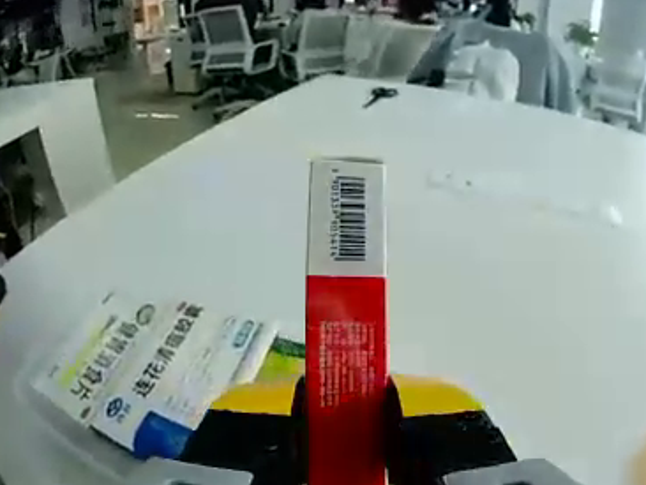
Q: Give an estimate of the distance between the flat medicine boxes at (156, 373) and the red box at (346, 364). (Unit: inches) Number only.
A: 6.2
Q: Give an estimate of the distance between the spot at pixel (126, 97) and the spot at pixel (440, 261). (Unit: inches) Number only.
A: 187.1
Q: Give an estimate of the distance between the spot at pixel (424, 300) and the spot at pixel (491, 344). (Unit: inches) Number only.
A: 3.0
Q: Give an estimate of the distance between the spot at pixel (355, 335) and the spot at pixel (83, 346). (Unit: inches) Number only.
A: 8.5
Q: Range to the flat medicine boxes at (156, 373) in inches? Number only.
A: 8.1
Q: Tell me: the spot at pixel (83, 346) or the red box at (346, 364), which is nearer the camera?
A: red box at (346, 364)
